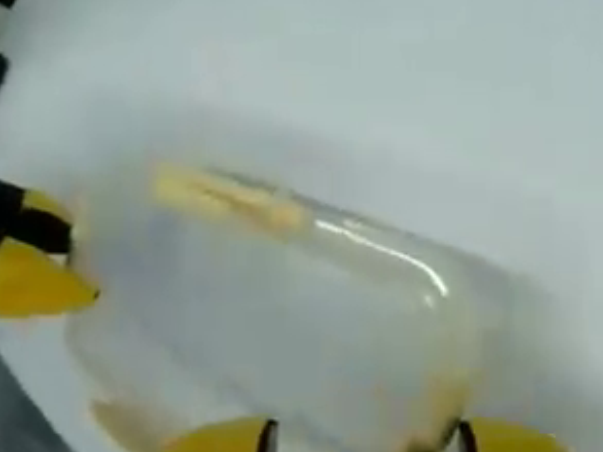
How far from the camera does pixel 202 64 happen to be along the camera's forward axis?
27.1 cm

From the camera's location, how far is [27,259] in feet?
0.49

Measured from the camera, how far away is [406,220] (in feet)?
0.64

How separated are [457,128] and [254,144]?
0.11m

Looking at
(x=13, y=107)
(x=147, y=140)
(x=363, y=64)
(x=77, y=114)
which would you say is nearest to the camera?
(x=363, y=64)

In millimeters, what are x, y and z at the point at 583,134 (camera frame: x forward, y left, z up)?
(159, -122, 40)

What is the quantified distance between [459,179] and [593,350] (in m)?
0.10

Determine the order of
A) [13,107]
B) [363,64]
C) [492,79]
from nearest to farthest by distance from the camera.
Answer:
[492,79] < [363,64] < [13,107]

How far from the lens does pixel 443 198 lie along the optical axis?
189mm

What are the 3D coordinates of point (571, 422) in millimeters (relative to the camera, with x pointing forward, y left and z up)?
(150, -114, -88)

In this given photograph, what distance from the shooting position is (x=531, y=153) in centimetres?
17.0

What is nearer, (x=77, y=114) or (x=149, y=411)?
(x=149, y=411)

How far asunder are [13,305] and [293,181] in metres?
0.15

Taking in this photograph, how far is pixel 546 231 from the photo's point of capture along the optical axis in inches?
6.48

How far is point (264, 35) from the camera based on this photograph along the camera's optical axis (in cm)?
24.8

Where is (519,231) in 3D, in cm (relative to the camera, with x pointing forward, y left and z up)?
(17.1, -9.3, -0.3)

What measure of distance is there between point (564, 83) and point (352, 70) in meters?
0.11

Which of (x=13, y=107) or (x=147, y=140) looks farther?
(x=13, y=107)

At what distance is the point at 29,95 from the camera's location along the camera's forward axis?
16.13 inches

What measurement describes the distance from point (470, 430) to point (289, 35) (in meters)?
0.22

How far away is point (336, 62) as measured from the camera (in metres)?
0.22

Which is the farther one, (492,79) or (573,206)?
(492,79)

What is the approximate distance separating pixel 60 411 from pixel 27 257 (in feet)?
0.86
